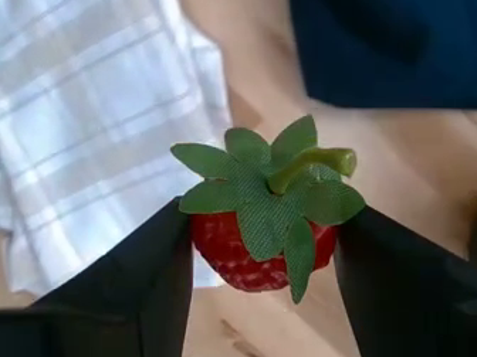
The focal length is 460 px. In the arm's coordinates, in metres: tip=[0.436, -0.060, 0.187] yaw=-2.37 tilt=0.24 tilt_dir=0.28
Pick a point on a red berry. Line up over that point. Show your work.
Red berry: pixel (250, 252)
Spot straight below the gripper: (269, 213)
Error right in the picture ≈ -0.001 m
Error up in the picture ≈ 0.001 m
Picture right, in the arm's axes = (cos(yaw), sin(yaw)) = (cos(-2.37), sin(-2.37)) = (-0.717, -0.697)
Picture up, in the arm's axes = (-sin(yaw), cos(yaw)) = (0.697, -0.717)
Move = error right * picture right + error up * picture up = -0.001 * (-0.717, -0.697) + 0.001 * (0.697, -0.717) = (0.001, 0.000) m
Goal = tip + move = (0.436, -0.060) + (0.001, 0.000) = (0.437, -0.060) m
Length of the move = sqrt(0.001^2 + 0.000^2) = 0.001 m
Already lined up (within 0.02 m)? 0.001 < 0.02, so yes
